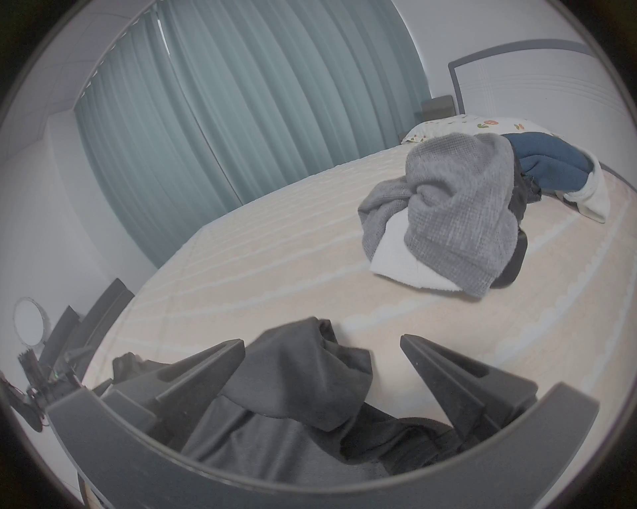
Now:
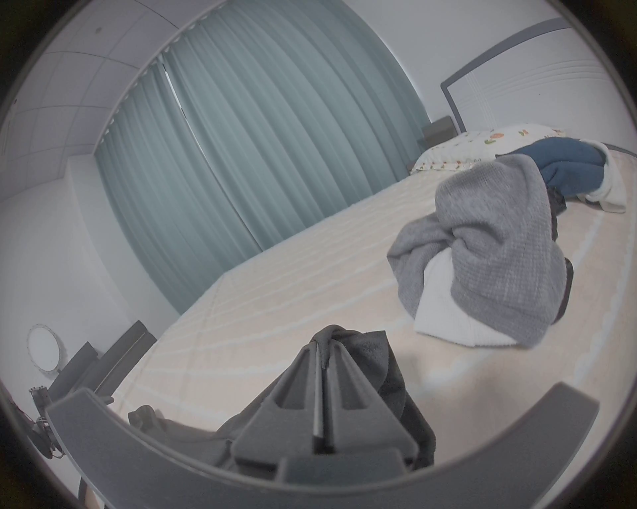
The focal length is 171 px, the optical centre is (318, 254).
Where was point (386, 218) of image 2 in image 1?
[366, 180]
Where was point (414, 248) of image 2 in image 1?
[382, 203]
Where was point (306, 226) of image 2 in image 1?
[288, 183]
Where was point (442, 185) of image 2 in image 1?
[415, 148]
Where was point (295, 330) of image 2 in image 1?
[267, 272]
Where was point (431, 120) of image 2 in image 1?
[432, 96]
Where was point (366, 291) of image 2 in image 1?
[335, 240]
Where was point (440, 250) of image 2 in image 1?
[405, 206]
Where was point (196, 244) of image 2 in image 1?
[175, 196]
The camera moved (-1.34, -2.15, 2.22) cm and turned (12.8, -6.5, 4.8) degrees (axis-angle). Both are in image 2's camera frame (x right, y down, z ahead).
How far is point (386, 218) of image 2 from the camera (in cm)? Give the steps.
Match in image 1: (366, 180)
Lens distortion: small
Corrected for the turn = (366, 180) rotated by (-12.8, 6.5, -4.8) degrees = (379, 216)
Shift in x = 379 - 386 = -7 px, too small to triangulate
Depth ≈ 48.8 cm
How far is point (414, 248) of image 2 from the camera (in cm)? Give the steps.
Match in image 1: (382, 203)
Lens distortion: too large to triangulate
Depth ≈ 21.2 cm
